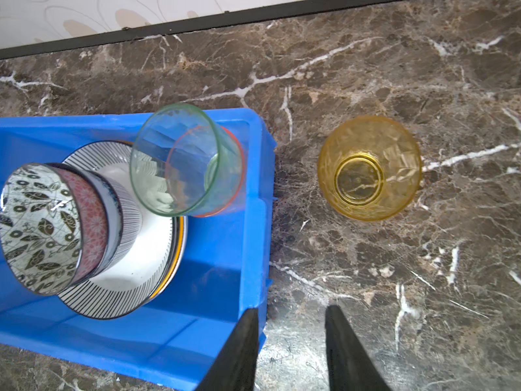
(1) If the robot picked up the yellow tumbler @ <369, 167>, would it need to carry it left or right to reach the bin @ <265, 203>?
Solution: Left
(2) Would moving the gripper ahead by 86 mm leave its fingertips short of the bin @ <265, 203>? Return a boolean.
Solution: True
